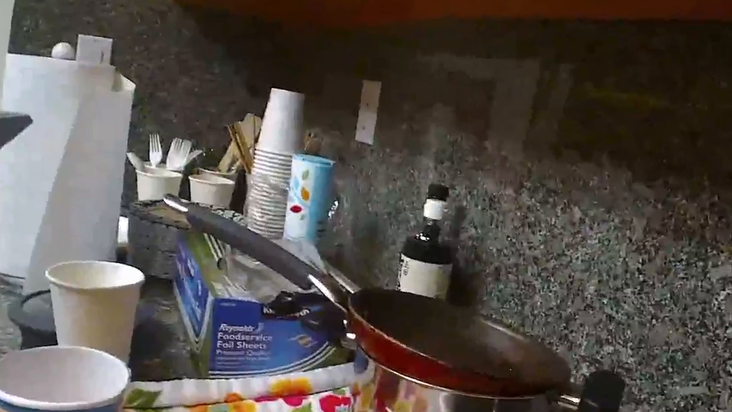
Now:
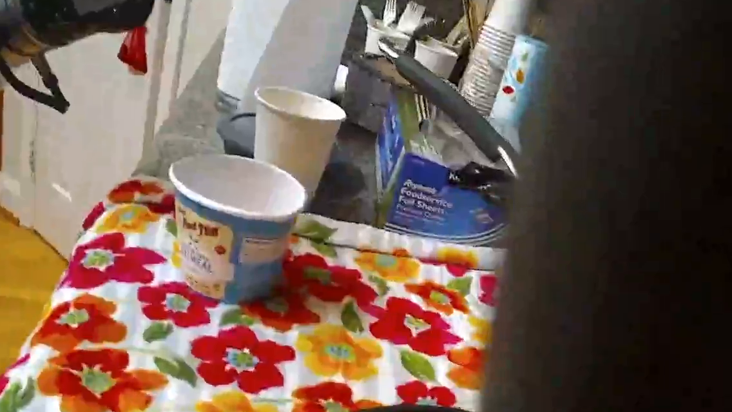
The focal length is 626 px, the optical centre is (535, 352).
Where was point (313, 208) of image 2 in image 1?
[133, 377]
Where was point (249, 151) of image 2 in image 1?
[51, 335]
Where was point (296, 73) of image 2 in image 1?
[78, 239]
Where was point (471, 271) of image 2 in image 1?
[308, 396]
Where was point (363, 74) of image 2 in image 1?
[145, 223]
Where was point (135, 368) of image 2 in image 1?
out of view
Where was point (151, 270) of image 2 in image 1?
out of view
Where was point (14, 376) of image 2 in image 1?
out of view
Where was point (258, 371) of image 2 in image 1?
out of view
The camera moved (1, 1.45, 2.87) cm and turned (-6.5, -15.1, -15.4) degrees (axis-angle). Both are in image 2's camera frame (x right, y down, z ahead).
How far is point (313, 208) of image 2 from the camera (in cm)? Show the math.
Same point in image 1: (133, 377)
Lens distortion: too large to triangulate
Depth ≈ 63.4 cm
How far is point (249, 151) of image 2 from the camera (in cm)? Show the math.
Same point in image 1: (51, 335)
Lens distortion: too large to triangulate
Depth ≈ 63.8 cm
